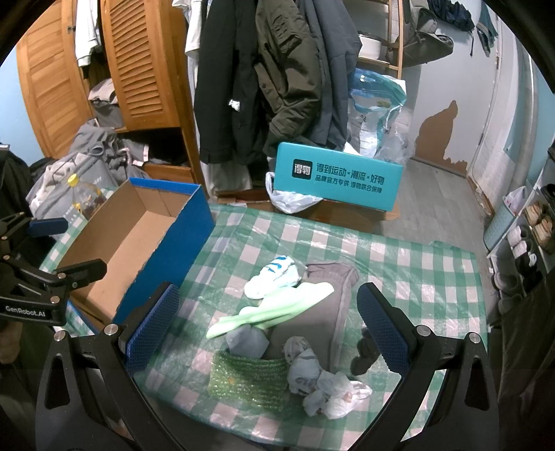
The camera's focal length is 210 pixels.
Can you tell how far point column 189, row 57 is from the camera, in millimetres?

533 mm.

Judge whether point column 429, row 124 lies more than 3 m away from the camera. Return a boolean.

False

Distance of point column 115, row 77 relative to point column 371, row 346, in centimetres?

125.2 cm.

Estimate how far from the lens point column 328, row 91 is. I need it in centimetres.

46.5 cm.

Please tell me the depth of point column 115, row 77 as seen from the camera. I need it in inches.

23.9 in.

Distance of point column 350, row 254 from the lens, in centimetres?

38.8 cm.

